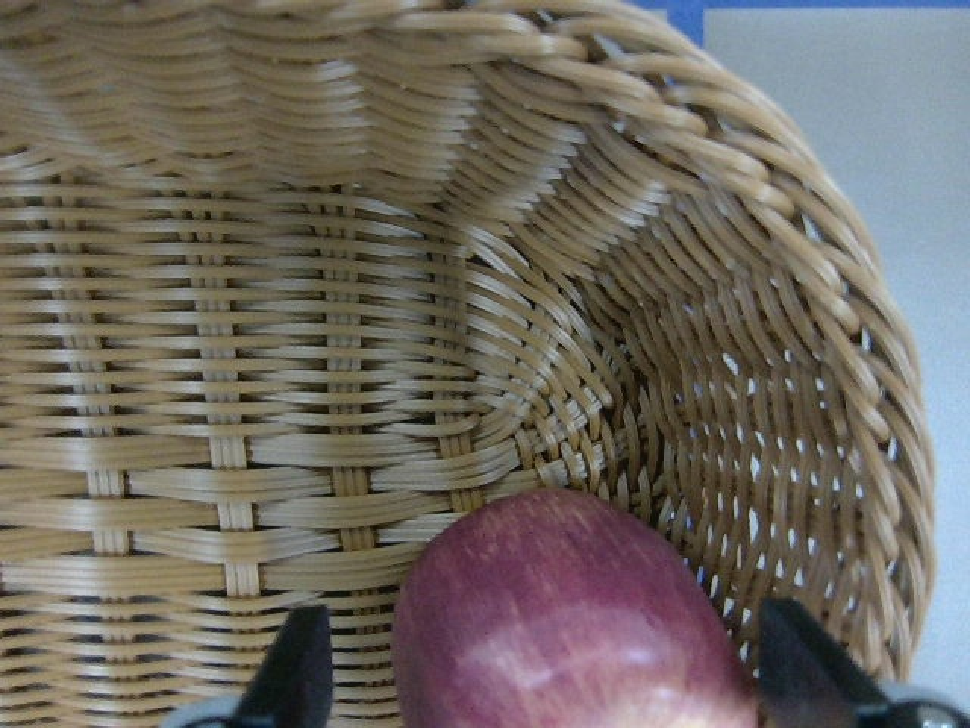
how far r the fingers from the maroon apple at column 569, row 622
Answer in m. 0.025 meters
